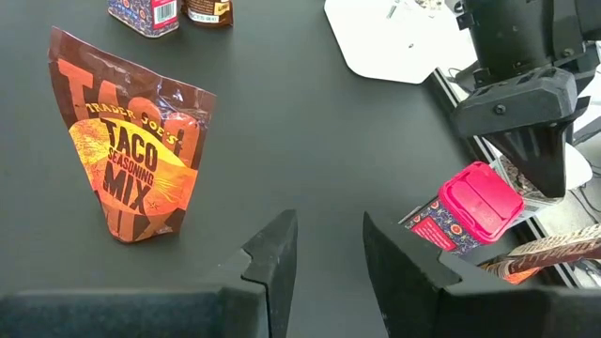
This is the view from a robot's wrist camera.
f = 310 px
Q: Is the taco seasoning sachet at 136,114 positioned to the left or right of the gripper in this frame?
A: left
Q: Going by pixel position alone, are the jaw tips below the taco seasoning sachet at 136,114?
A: yes
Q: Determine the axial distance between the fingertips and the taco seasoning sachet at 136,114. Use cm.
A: 5.0 cm
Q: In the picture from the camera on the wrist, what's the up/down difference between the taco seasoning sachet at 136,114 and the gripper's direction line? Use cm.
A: up 3.0 cm
